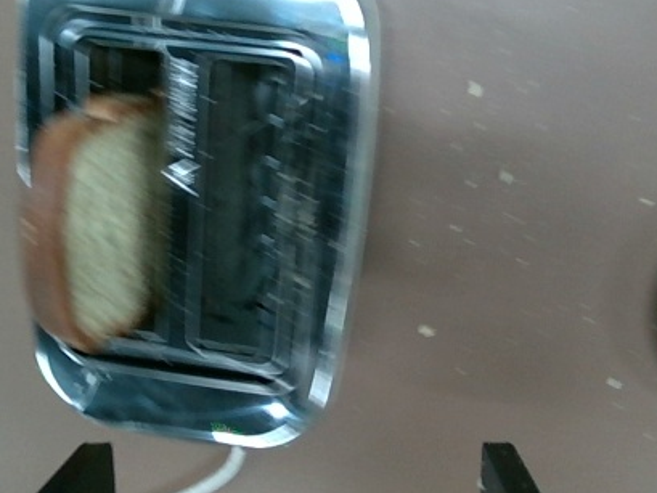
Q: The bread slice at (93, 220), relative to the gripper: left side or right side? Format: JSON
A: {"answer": "left"}
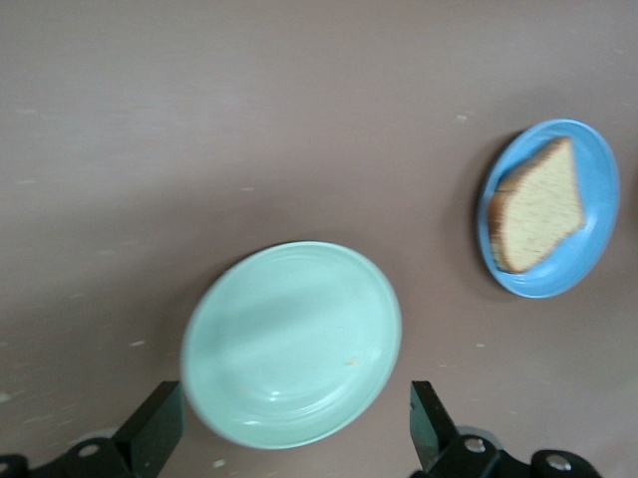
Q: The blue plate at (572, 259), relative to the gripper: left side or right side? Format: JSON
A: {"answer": "right"}
